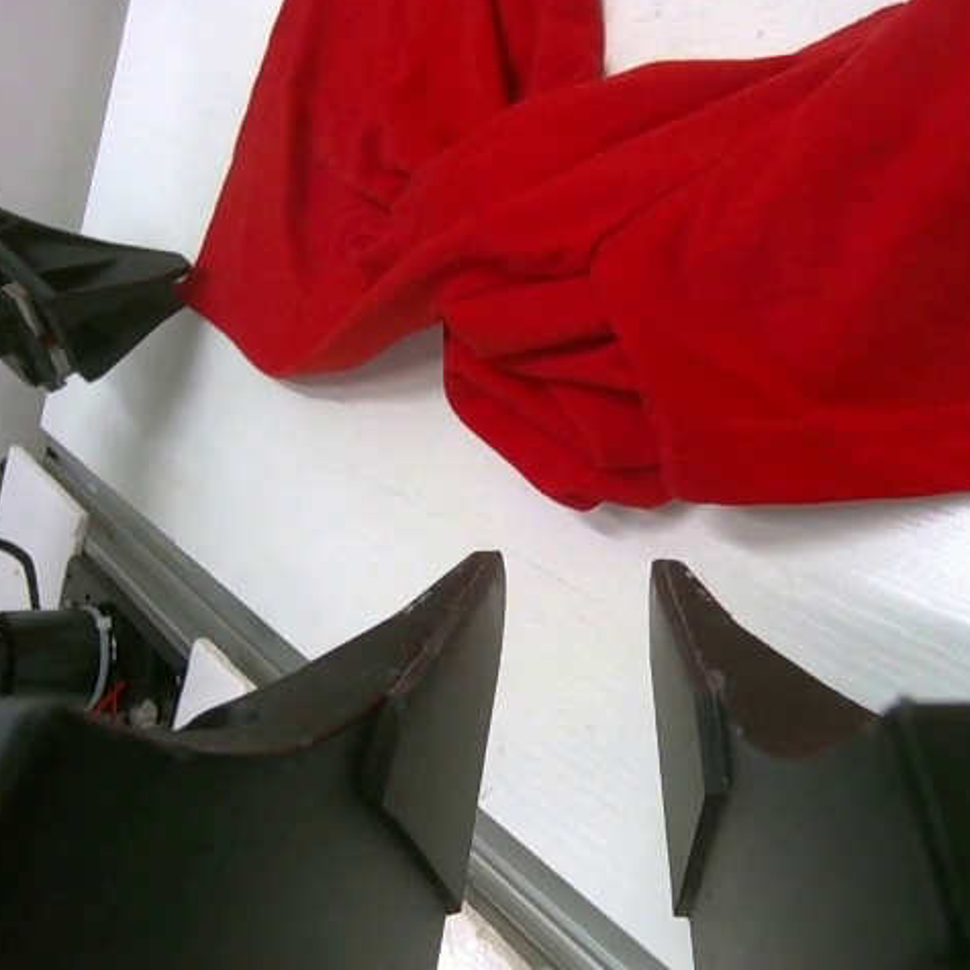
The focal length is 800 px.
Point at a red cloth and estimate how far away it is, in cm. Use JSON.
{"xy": [940, 250], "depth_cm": 17.3}
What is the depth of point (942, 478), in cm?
19.1
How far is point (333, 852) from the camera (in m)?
0.064
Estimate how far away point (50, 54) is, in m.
0.603
